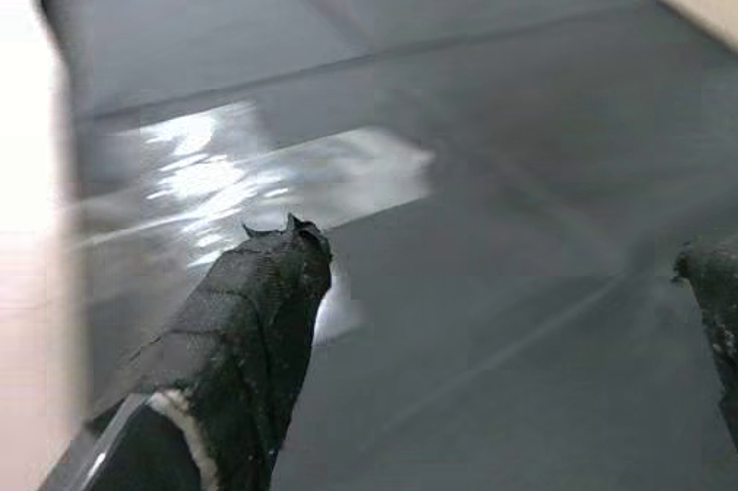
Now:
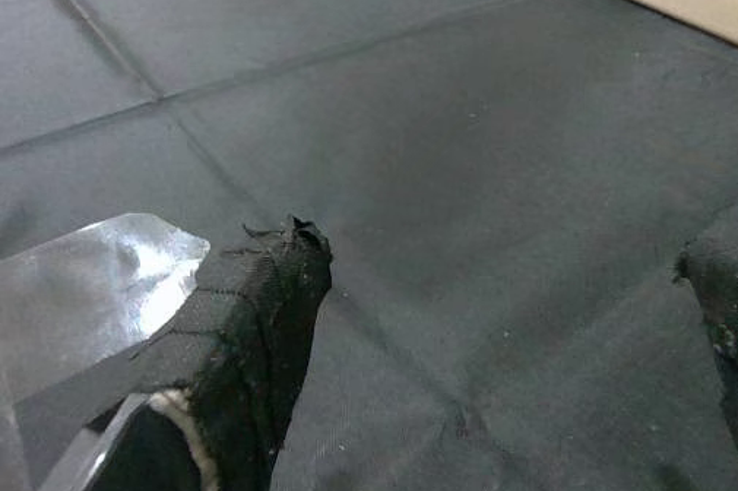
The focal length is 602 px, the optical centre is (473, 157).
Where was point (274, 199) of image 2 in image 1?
[461, 128]
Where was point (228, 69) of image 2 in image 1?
[415, 38]
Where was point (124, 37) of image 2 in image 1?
[332, 9]
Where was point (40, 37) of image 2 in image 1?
[271, 6]
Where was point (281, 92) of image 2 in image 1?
[457, 57]
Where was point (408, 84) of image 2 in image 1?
[557, 58]
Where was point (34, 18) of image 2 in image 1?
out of view
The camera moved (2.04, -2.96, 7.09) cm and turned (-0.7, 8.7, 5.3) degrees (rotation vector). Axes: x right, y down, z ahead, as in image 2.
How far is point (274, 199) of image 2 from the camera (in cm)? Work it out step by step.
Same point in image 1: (461, 128)
Lens distortion: small
Corrected for the turn = (461, 128) rotated by (0.7, -8.7, -5.3) degrees = (366, 126)
Disparity in x = 366 − 274 = 92 px
Pixels from centre = 366 − 473 = -107 px
Depth = (focal length × move right − pixels from centre × move ahead) ÷ disparity = (602 × 2.04 − (-107) × 7.09) ÷ 92 = (1228.08 − (-758.63)) ÷ 92 = 1986.71 ÷ 92 = 21.6 cm
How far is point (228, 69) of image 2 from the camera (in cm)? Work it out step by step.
Same point in image 1: (415, 38)
Lens distortion: small
Corrected for the turn = (415, 38) rotated by (0.7, -8.7, -5.3) degrees = (309, 37)
Disparity in x = 309 − 228 = 81 px
Pixels from centre = 309 − 473 = -164 px
Depth = (focal length × move right − pixels from centre × move ahead) ÷ disparity = (602 × 2.04 − (-164) × 7.09) ÷ 81 = (1228.08 − (-1162.76)) ÷ 81 = 2390.84 ÷ 81 = 29.5 cm
